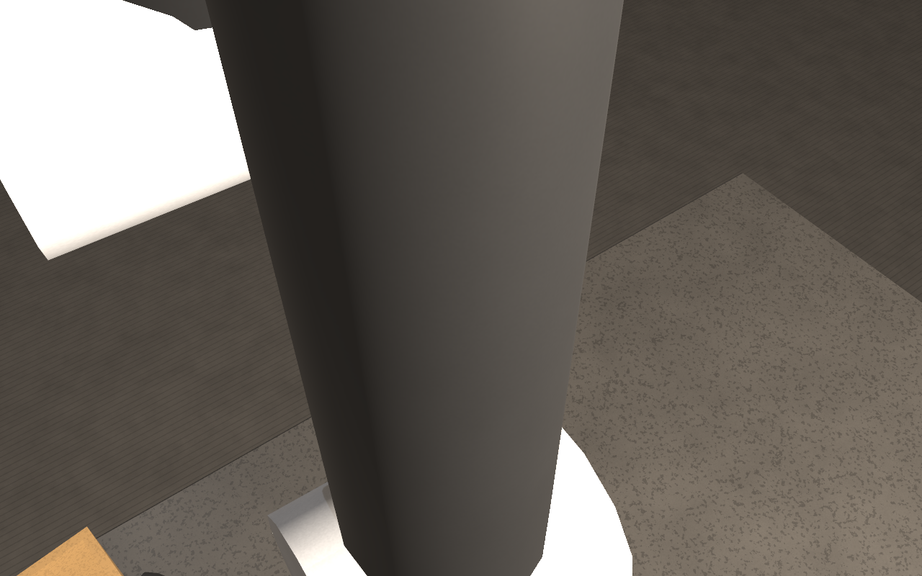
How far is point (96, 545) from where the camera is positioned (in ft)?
1.336

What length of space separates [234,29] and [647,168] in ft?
6.294

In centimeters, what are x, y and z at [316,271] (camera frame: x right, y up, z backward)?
(-2.4, 0.3, -14.4)

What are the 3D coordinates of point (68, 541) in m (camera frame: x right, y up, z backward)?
(-0.188, -0.121, -0.409)

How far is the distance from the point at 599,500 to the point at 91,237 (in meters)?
0.169

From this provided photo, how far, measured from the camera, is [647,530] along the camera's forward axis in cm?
49.2

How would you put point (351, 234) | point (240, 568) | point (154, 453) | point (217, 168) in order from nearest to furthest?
point (351, 234) → point (217, 168) → point (240, 568) → point (154, 453)

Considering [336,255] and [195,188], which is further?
[195,188]

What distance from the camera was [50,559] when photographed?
40.3 cm

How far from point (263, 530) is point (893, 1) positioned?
99.99 inches

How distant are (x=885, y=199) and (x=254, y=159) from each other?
2.022 meters

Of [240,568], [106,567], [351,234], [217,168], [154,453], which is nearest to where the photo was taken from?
[351,234]

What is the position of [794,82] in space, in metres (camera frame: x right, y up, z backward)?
(0.850, 0.524, -2.180)

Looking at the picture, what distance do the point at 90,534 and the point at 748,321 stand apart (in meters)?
0.428

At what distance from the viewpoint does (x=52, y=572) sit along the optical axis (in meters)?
0.407

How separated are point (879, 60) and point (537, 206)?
244.0 cm

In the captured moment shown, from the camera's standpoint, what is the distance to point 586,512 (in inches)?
10.44

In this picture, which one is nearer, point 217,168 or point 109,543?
point 217,168

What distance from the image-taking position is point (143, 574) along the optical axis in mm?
466

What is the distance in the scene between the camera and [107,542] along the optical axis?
0.487m

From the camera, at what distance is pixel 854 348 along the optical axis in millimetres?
577

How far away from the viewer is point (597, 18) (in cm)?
11.7
